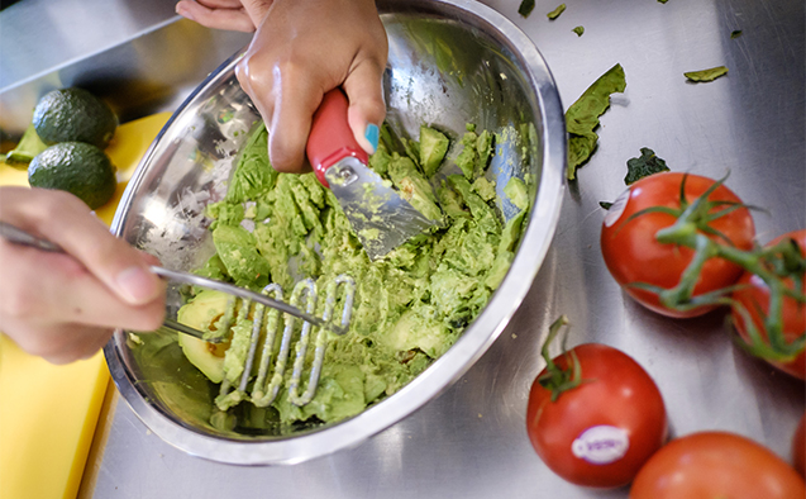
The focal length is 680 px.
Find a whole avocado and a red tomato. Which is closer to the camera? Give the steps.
Whole avocado: at (75, 172), depth ≈ 52.3 cm
Red tomato: at (668, 258), depth ≈ 32.4 cm
Depths: 32.4 < 52.3
Closer: red tomato
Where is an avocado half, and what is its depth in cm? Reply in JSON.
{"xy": [204, 322], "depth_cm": 44.3}
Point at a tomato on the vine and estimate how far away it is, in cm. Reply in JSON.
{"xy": [596, 417], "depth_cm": 32.0}
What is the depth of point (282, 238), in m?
0.493
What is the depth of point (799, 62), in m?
0.416
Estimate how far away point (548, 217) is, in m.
0.329
